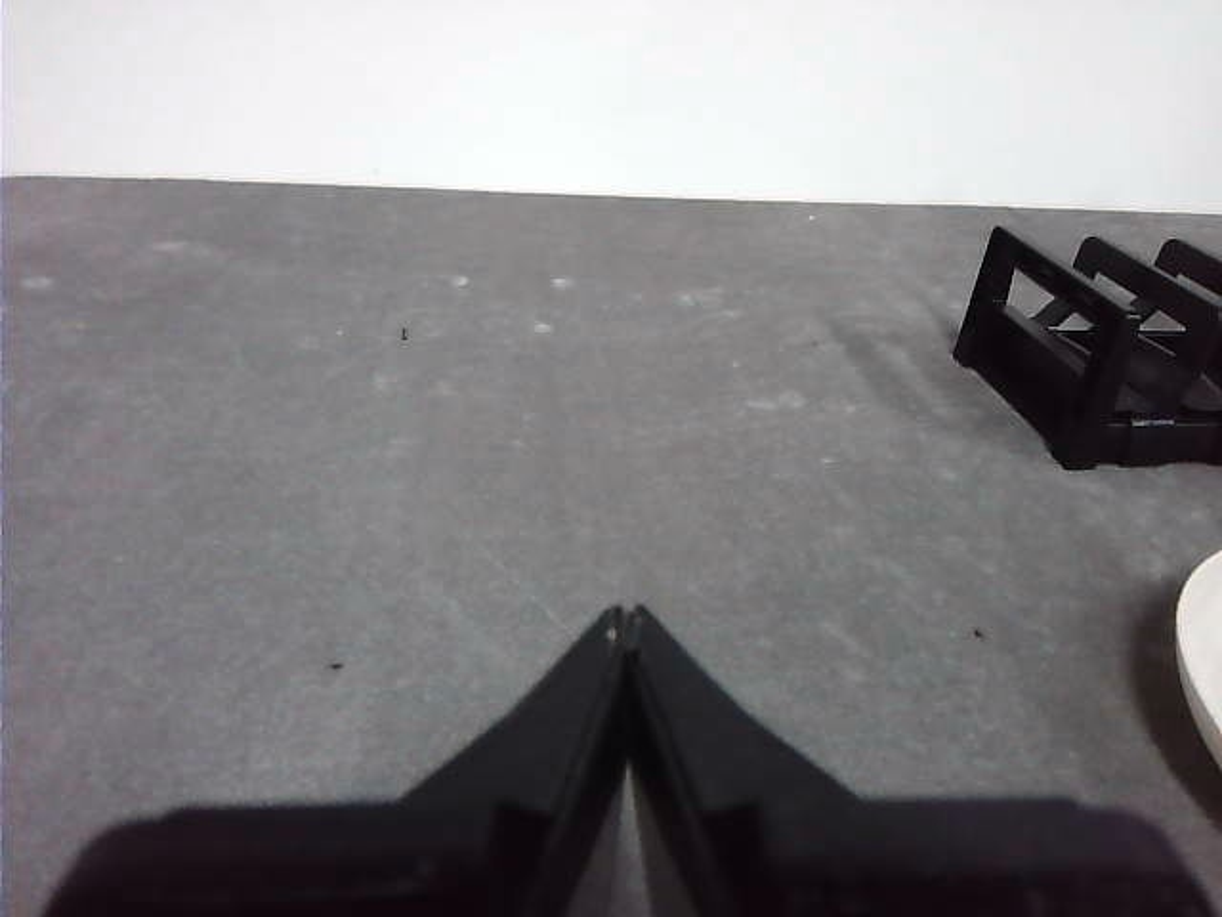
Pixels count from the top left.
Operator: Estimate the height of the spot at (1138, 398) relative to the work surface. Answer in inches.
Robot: about 1.1 inches
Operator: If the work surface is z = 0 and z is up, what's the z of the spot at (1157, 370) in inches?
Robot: about 1.5 inches
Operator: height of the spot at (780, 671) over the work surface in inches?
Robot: about 0.0 inches
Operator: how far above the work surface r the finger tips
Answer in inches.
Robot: about 4.7 inches
